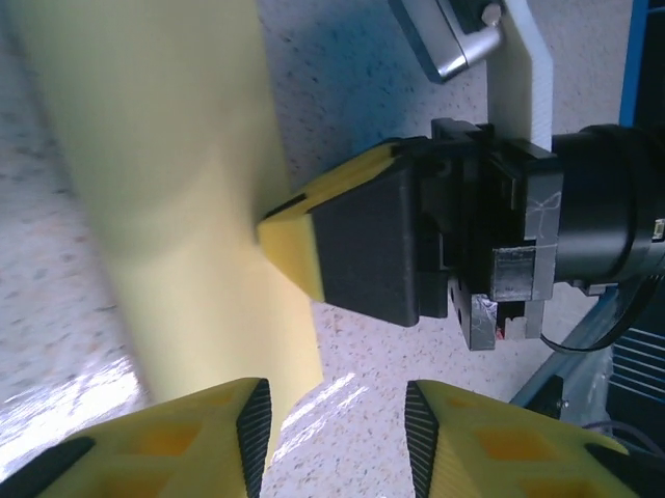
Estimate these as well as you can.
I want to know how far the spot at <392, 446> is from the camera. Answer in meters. 0.280
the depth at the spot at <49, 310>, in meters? 0.131
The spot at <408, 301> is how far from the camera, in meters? 0.144
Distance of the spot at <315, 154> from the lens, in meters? 0.188
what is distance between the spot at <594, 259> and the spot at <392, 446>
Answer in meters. 0.202
